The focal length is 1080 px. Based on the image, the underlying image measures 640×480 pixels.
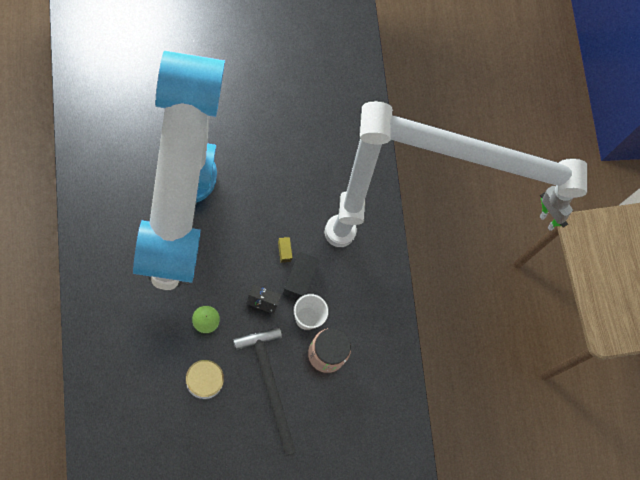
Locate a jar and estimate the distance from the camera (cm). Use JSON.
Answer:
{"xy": [329, 350], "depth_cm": 243.1}

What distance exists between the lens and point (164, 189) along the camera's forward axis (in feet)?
6.700

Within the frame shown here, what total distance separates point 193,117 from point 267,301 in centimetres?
59.1

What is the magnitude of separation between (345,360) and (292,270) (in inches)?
9.74

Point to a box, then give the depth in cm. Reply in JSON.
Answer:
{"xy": [263, 299], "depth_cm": 245.7}

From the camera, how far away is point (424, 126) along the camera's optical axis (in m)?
2.005

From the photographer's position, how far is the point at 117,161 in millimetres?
2599

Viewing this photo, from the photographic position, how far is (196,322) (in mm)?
2463

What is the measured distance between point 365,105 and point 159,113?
828 millimetres

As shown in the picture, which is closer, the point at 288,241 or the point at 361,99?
the point at 288,241

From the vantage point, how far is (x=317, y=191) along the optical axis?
8.679 feet

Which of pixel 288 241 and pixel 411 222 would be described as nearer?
pixel 288 241

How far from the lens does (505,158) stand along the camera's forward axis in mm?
2067

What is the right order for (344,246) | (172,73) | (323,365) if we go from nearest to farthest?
(172,73)
(323,365)
(344,246)

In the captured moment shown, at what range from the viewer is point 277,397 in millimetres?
2462

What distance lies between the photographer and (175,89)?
1979mm

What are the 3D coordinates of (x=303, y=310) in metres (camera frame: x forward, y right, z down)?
(2.550, -0.039, 0.166)

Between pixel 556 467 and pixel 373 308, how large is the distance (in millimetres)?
1179

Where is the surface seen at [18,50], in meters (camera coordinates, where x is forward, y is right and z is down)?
(3.577, -0.998, -0.628)
